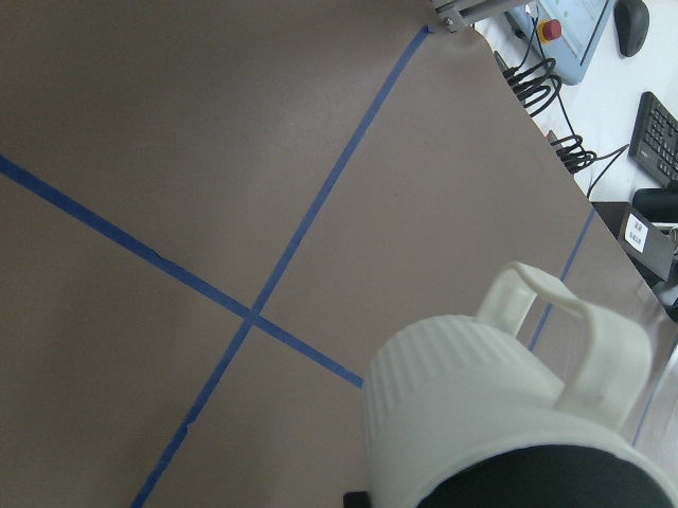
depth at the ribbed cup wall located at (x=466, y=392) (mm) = 165
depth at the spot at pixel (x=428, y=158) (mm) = 540
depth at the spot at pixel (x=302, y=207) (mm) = 456
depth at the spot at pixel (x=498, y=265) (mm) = 623
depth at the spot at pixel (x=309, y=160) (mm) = 456
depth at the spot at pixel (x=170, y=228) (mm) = 390
